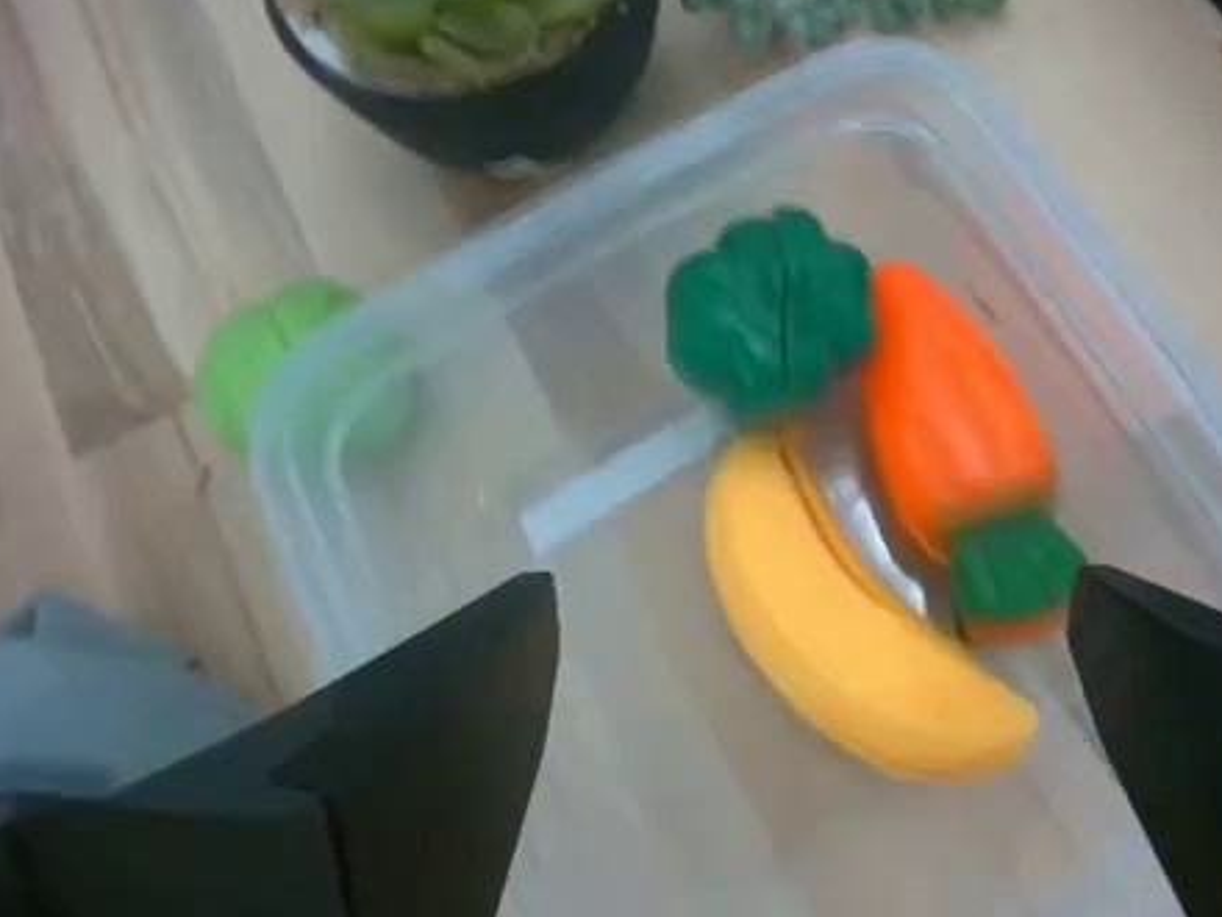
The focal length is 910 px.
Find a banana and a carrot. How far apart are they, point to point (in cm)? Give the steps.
Banana: at (845, 640), depth ~ 19.3 cm
Carrot: at (951, 426), depth ~ 19.8 cm
Gap in the image plane ~ 5.2 cm
Depth gap = 19.8 - 19.3 = 0.5 cm
Straight-line distance = sqrt(gap in the image plane**2 + depth gap**2) = sqrt(5.2**2 + 0.5**2) = 5.2 cm
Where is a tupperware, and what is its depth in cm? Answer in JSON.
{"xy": [1173, 537], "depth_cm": 22.5}
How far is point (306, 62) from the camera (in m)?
0.219
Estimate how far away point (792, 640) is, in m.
0.198
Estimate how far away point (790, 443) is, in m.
0.214
